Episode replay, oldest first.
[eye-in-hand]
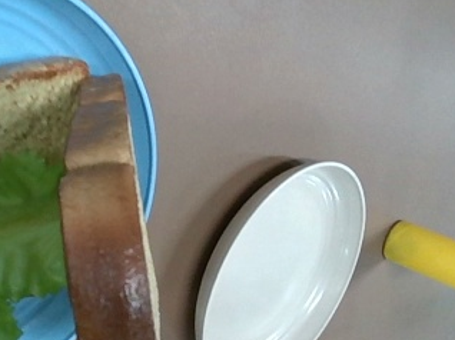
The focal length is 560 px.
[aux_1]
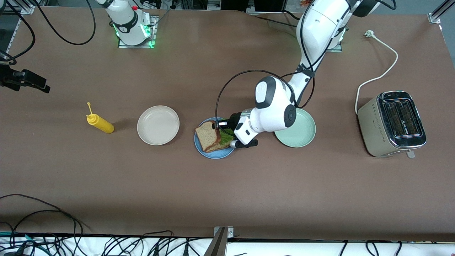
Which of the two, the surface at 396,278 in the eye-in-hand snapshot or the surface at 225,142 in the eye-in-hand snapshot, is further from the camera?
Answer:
That would be the surface at 396,278 in the eye-in-hand snapshot.
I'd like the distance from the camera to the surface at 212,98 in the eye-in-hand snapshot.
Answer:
Somewhere near 34.6 cm.
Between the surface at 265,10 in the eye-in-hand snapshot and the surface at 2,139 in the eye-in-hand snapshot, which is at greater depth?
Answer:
The surface at 265,10 in the eye-in-hand snapshot is further away.
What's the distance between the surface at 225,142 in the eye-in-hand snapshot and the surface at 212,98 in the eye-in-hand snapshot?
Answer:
Around 3.6 cm.
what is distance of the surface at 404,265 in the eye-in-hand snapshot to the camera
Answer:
The surface at 404,265 in the eye-in-hand snapshot sits about 63.5 cm away.
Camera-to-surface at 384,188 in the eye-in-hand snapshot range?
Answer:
58.1 cm, roughly.
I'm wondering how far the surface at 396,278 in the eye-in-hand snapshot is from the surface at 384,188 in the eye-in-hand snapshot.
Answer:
They're about 17.4 cm apart.
